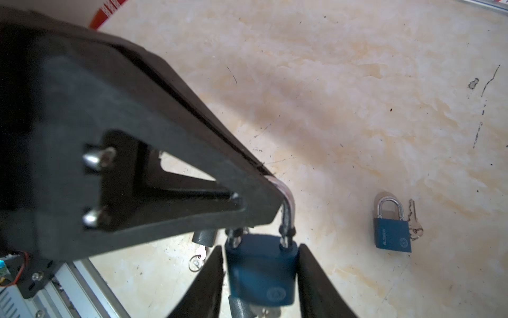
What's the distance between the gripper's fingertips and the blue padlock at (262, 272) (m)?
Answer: About 0.015 meters.
